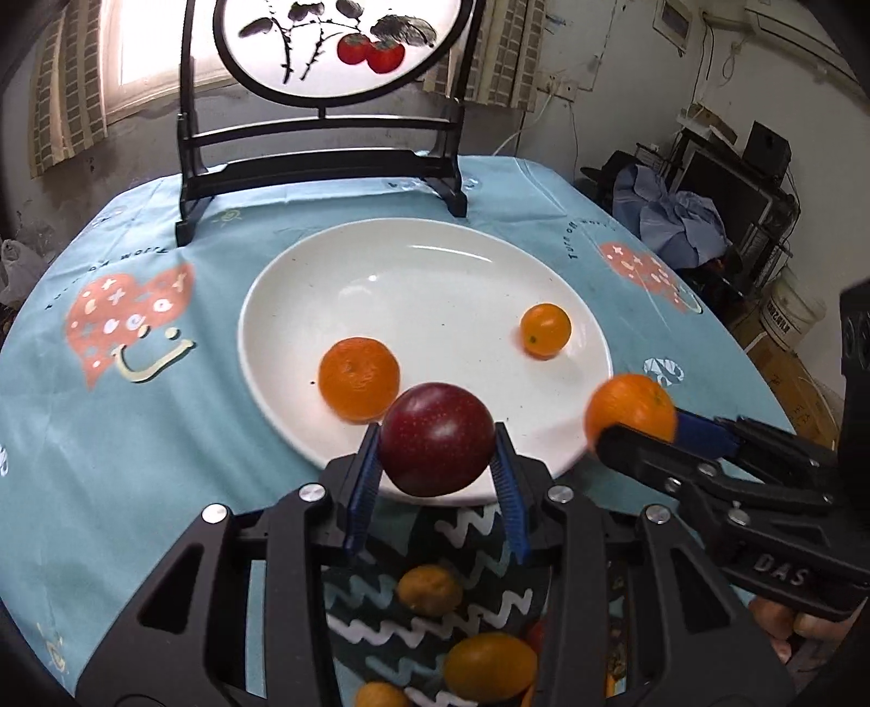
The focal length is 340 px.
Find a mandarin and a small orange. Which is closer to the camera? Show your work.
Mandarin: at (358, 379), depth ≈ 16.6 cm
Small orange: at (545, 330), depth ≈ 22.7 cm
Comparison: 16.6 < 22.7
Answer: mandarin
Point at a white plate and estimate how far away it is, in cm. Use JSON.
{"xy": [435, 261], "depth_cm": 29.8}
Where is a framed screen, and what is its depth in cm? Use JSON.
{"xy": [321, 163], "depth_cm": 35.9}
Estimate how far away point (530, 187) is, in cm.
50.3
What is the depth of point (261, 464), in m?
0.16
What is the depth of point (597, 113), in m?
0.97
